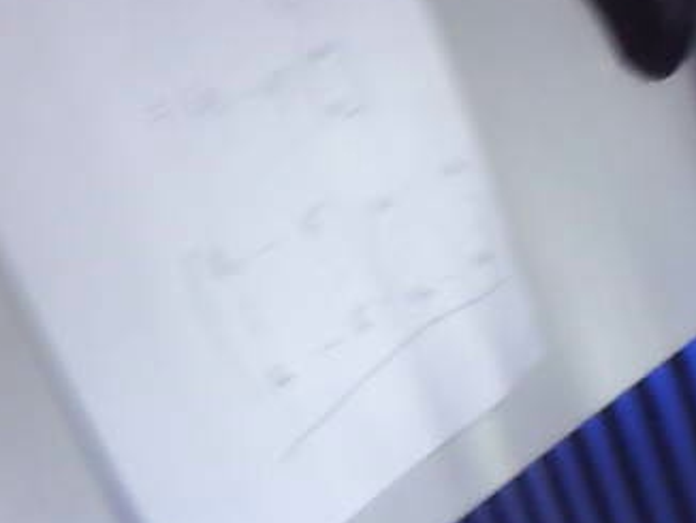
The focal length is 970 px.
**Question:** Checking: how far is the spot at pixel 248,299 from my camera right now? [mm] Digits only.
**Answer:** 298

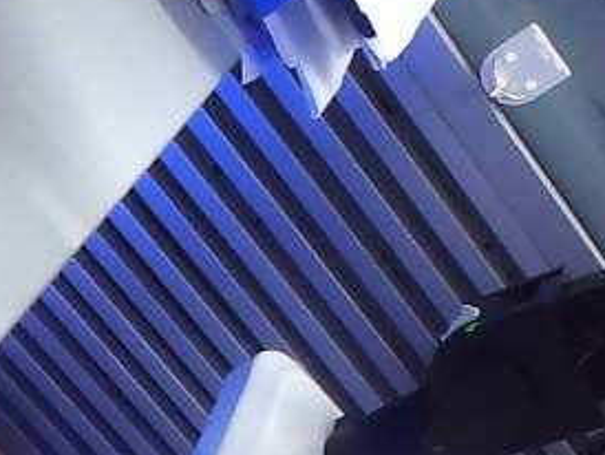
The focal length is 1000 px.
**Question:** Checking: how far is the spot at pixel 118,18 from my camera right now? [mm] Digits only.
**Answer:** 565

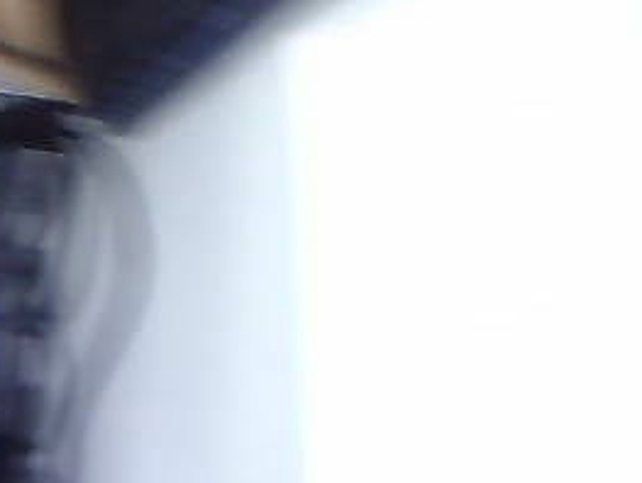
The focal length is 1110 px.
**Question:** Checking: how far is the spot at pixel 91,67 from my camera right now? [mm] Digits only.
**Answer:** 510

